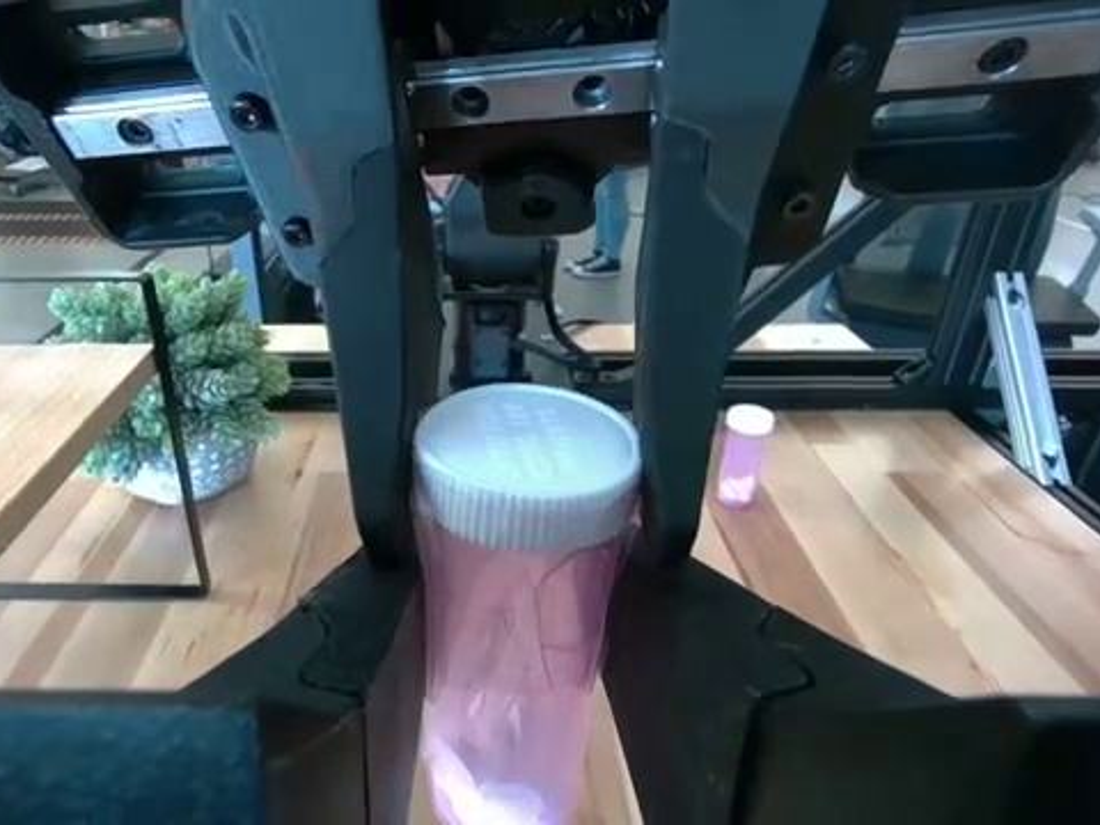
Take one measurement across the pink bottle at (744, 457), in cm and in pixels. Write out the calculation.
Actual span: about 6.5 cm
Endpoints: (739, 507), (750, 407)
Apparent span = sqrt((750 - 739)^2 + (507 - 407)^2) = 101 px
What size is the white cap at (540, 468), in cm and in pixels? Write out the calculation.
Actual span: about 2.7 cm
Endpoints: (418, 468), (638, 468)
Apparent span = 638 - 418 = 220 px
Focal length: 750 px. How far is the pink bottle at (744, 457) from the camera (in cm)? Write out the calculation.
Distance = focal length * actual span / apparent span = 750 * 6.5 / 101 = 48.3 cm
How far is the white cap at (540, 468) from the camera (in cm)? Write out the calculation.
Distance = focal length * actual span / apparent span = 750 * 2.7 / 220 = 9.2 cm
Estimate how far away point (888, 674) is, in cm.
6.3
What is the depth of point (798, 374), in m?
0.610
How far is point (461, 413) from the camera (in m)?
0.100
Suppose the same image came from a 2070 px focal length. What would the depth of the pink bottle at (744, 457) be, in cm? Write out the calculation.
Distance = focal length * actual span / apparent span = 2070 * 6.5 / 101 = 133.2 cm
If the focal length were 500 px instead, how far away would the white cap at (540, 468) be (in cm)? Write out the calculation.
Distance = focal length * actual span / apparent span = 500 * 2.7 / 220 = 6.1 cm
